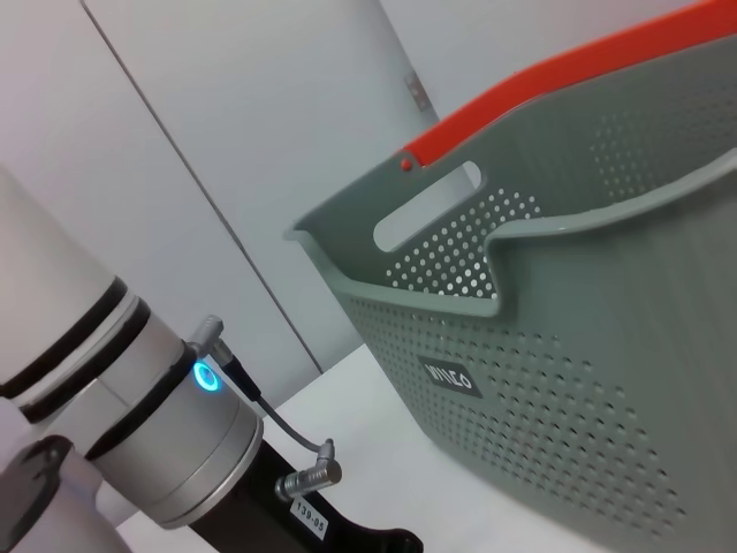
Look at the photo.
* **nearer to lens (the surface at (x=166, y=339) / the surface at (x=472, y=244)):** surface at (x=166, y=339)
* **camera range to the surface at (x=650, y=257) (mm):** 209
* **depth order the surface at (x=714, y=260) vs the surface at (x=363, y=151) - farther:** surface at (x=363, y=151)
* **direct distance the surface at (x=714, y=260)–the surface at (x=472, y=244) (mm):** 372
* **depth to the surface at (x=396, y=195) (mm):** 540
* **lens-to-surface at (x=697, y=403) distance (mm):** 234
* **true distance the surface at (x=697, y=403) to the surface at (x=363, y=151) (mm):** 604
* **distance between the surface at (x=650, y=257) and the surface at (x=166, y=339) (mm):** 208
